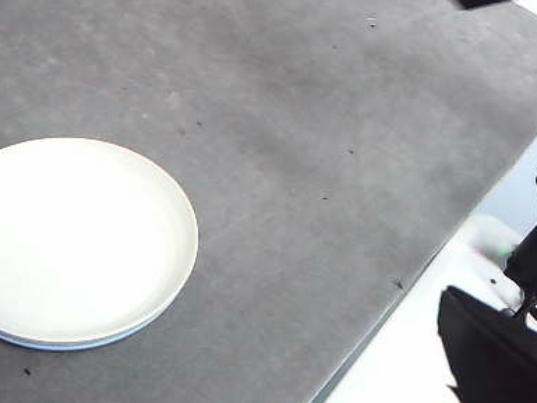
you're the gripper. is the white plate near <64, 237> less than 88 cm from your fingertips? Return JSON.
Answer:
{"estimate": true}
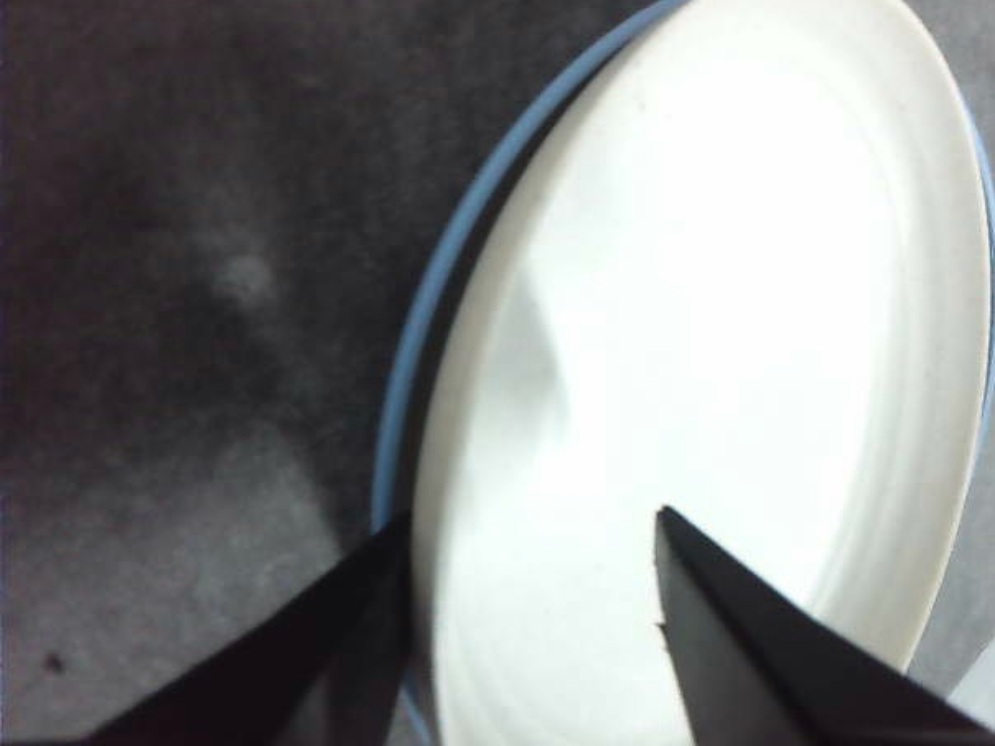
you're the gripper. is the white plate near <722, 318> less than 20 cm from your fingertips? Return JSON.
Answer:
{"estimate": true}
